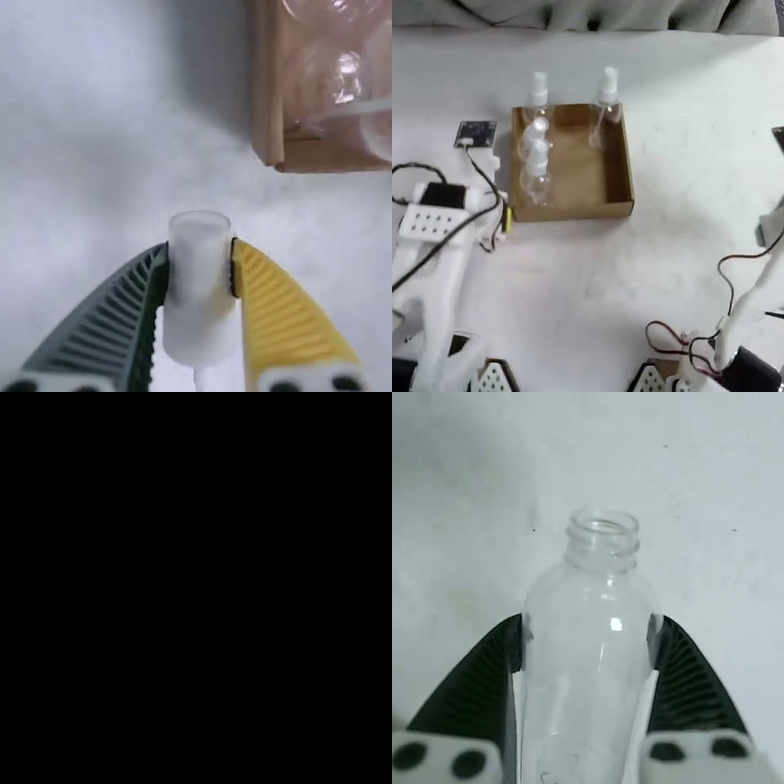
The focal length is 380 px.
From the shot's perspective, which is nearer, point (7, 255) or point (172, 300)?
point (172, 300)

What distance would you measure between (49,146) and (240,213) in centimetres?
9.6

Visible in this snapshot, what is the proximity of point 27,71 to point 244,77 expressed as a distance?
0.10 meters

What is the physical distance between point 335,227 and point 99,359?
0.444 ft

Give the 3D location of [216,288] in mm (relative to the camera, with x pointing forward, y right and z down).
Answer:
(125, 7, 30)

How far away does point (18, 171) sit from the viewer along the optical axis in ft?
0.60

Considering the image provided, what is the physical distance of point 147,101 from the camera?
0.576ft

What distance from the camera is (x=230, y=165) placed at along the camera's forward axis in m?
0.18

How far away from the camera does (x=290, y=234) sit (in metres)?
0.18

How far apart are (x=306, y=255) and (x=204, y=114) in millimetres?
85

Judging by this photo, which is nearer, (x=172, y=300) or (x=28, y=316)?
(x=172, y=300)

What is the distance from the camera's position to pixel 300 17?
0.525 feet

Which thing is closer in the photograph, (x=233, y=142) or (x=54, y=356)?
(x=54, y=356)

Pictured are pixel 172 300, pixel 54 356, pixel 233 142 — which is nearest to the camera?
pixel 54 356

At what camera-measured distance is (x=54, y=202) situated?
0.19 meters

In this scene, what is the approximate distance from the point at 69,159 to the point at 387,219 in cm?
15.6

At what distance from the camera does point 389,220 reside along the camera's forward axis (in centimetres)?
18.1

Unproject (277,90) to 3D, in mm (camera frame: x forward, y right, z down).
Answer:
(121, 26, -34)

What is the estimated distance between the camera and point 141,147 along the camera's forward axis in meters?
0.18

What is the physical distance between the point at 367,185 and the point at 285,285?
0.306 feet

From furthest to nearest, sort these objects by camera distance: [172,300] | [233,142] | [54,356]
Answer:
[233,142] → [172,300] → [54,356]

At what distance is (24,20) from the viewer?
0.557 ft

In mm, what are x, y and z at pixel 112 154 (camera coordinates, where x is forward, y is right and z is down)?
(181, -39, -20)
